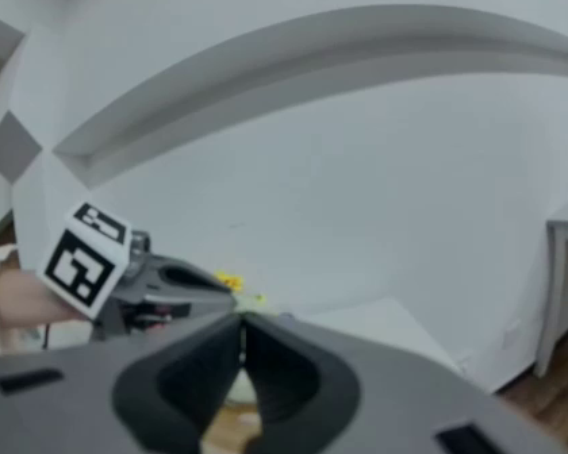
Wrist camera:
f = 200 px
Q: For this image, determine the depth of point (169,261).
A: 8.4in
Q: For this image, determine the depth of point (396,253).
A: 21.6in
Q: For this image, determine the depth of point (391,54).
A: 20.0in
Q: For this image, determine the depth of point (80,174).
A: 21.0in
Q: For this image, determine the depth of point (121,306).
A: 5.2in
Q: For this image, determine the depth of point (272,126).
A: 21.1in
